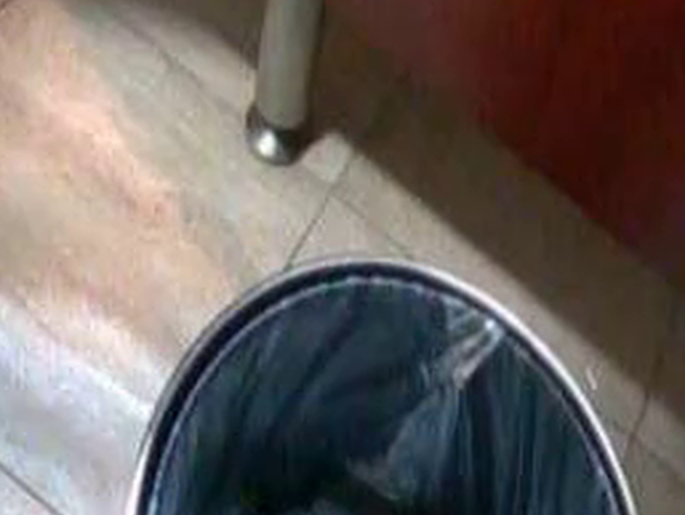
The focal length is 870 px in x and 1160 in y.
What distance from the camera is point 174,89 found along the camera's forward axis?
0.827 m

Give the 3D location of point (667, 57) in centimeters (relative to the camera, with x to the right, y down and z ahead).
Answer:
(18.8, -8.6, 50.2)

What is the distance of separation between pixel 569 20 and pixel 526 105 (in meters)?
0.060

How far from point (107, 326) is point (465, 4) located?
36.5cm

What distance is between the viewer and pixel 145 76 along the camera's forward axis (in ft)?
2.709

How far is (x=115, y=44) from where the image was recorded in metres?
0.834

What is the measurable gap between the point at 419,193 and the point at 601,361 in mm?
204

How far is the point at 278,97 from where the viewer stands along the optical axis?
77.2 centimetres

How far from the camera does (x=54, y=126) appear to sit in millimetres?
798

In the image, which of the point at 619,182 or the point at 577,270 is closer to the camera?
the point at 619,182

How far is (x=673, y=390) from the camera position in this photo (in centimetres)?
77.4

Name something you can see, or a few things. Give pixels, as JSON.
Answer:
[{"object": "bin", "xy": [395, 441]}]

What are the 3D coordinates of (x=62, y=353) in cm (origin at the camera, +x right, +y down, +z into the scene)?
(-22.9, 6.1, 71.7)

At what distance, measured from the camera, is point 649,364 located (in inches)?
30.75

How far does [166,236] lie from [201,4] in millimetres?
196

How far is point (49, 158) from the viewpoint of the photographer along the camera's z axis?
30.86 inches

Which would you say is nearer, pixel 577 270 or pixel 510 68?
pixel 510 68

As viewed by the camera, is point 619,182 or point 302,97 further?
point 302,97
